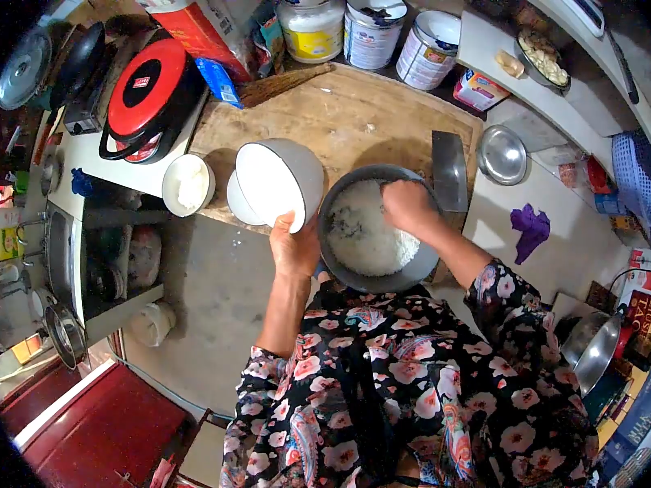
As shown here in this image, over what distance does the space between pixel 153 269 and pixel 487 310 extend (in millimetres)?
1609

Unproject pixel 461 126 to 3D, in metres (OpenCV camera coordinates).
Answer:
(0.344, -0.303, 0.513)

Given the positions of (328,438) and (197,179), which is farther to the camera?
(197,179)

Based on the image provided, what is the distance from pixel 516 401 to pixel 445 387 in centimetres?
7.3

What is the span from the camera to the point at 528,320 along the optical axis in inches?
8.42

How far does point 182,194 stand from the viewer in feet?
1.70

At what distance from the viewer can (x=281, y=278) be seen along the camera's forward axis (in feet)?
1.14

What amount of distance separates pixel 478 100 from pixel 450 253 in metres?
0.43

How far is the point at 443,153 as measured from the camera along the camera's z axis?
1.743 feet

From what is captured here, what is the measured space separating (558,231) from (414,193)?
0.56 m

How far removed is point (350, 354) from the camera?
0.26 metres

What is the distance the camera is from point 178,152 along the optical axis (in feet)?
1.77

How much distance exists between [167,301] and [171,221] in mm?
486

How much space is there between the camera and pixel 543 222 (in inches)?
19.64

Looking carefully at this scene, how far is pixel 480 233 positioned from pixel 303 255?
460 mm

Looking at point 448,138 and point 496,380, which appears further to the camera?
point 448,138

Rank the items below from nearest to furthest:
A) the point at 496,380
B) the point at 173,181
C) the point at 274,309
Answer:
the point at 496,380
the point at 274,309
the point at 173,181

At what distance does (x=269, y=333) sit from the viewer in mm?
339

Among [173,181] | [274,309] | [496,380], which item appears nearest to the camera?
[496,380]

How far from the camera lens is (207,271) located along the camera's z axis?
4.179 ft

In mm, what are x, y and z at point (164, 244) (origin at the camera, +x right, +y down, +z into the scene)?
(-978, 0, 1276)

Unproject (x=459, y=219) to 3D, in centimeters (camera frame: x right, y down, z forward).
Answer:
(32.3, -6.1, 53.8)
